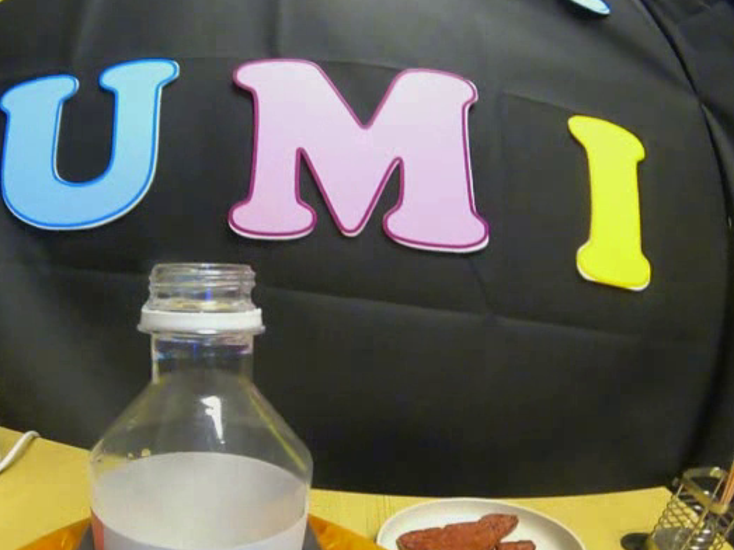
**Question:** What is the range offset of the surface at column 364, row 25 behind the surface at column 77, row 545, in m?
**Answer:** Approx. 0.529 m.

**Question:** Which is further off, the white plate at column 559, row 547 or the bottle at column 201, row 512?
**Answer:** The white plate.

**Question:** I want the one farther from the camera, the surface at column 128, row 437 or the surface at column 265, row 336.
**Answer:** The surface at column 265, row 336.

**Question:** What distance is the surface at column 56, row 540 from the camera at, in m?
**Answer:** Approx. 0.086 m.

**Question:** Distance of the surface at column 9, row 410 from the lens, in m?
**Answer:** Approx. 0.524 m.

